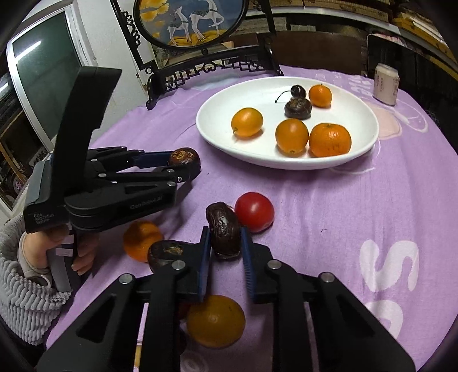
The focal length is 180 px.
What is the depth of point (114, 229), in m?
0.171
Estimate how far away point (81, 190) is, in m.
0.085
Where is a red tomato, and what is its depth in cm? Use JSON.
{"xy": [255, 212], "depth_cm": 12.6}
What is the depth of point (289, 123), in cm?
16.3
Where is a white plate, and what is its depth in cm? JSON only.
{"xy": [349, 111], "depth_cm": 20.8}
